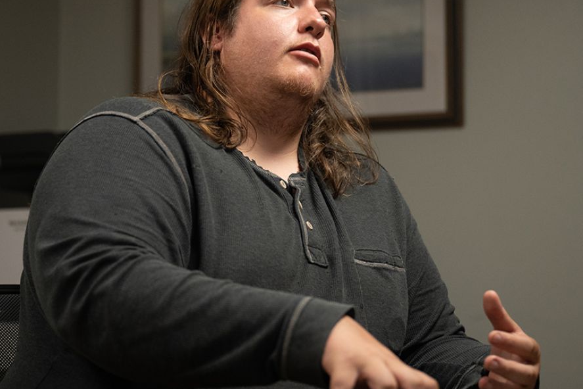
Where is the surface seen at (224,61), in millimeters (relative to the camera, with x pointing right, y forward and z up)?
(-125, 1758, 249)

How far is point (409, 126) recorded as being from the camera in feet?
10.8

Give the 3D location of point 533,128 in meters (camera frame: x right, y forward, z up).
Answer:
(0.81, 3.14, 0.22)

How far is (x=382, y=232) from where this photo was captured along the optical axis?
1660 millimetres

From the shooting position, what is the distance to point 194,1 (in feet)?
6.13

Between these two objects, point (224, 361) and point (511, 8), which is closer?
point (224, 361)

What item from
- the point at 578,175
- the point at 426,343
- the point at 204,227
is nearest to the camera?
the point at 204,227

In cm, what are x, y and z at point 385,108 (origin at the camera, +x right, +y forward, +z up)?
(33, 330, 30)

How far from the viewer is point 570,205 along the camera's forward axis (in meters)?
3.08

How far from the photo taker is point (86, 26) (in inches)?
147

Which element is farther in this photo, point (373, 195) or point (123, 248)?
point (373, 195)

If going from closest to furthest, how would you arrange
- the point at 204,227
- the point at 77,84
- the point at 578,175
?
the point at 204,227, the point at 578,175, the point at 77,84

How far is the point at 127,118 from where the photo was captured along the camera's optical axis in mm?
1343

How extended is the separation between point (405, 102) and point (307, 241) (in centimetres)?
187

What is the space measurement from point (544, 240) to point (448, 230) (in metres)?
0.32

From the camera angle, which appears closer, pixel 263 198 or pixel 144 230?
pixel 144 230

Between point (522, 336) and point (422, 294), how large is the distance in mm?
424

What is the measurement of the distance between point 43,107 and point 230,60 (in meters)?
2.09

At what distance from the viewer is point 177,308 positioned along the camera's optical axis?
1.03 m

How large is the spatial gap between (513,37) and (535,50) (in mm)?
90

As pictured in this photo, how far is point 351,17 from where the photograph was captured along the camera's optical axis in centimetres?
337

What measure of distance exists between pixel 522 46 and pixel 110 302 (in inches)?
94.8

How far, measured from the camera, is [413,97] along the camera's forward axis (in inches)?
128
